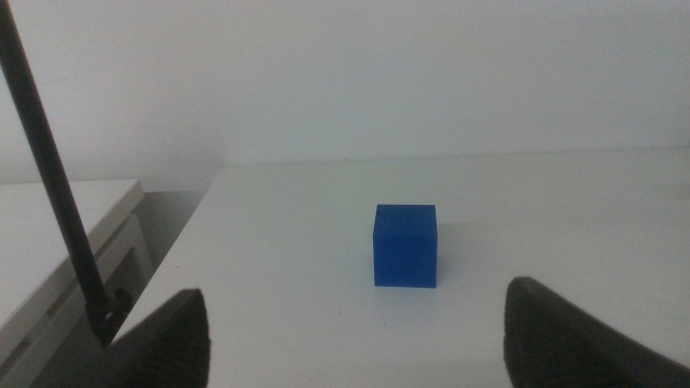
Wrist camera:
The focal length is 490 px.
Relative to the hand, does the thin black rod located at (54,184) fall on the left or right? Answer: That's left.
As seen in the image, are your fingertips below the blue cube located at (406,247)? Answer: Yes.
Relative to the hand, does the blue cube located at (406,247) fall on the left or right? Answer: That's right.
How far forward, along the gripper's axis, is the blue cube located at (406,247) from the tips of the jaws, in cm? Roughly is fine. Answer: 25 cm along the approach axis.
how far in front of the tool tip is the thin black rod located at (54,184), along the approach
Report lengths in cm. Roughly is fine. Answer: 29 cm in the pointing direction.
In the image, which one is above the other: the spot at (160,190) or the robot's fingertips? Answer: The spot at (160,190) appears above the robot's fingertips in the image.
